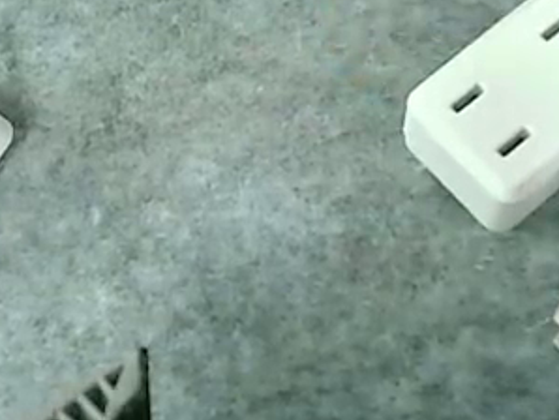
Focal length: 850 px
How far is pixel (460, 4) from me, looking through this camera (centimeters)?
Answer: Roughly 16.5 centimeters.
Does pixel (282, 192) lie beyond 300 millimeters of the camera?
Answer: no
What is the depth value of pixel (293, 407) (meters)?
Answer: 0.148 meters.
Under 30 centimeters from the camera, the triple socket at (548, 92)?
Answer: yes
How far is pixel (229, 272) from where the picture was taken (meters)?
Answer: Roughly 0.157 meters.
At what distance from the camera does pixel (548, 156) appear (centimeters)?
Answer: I'd estimate 13.9 centimeters.
